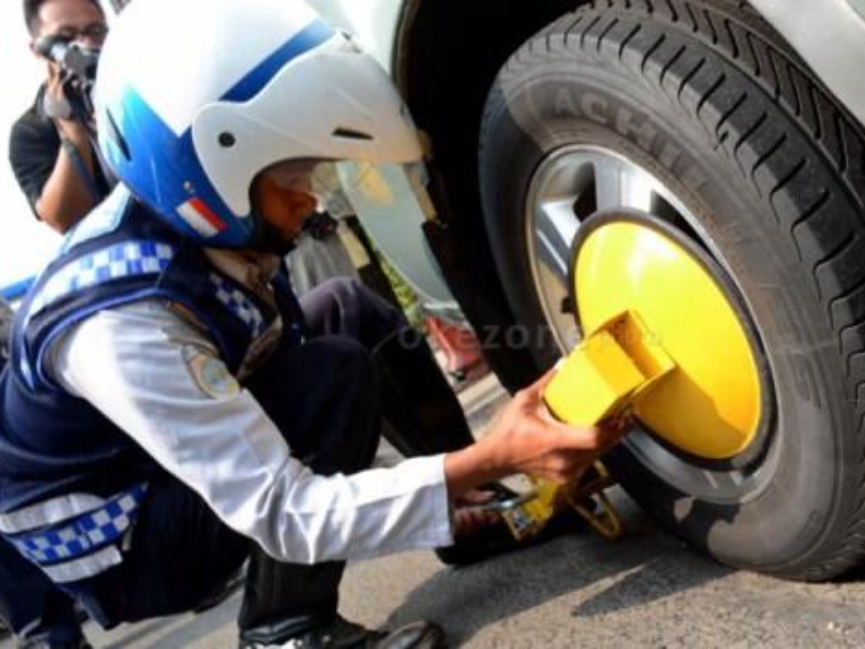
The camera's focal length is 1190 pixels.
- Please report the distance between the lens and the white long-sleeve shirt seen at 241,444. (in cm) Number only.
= 141.2
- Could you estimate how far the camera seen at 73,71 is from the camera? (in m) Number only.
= 2.117
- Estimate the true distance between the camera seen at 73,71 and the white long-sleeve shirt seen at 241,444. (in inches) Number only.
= 40.7
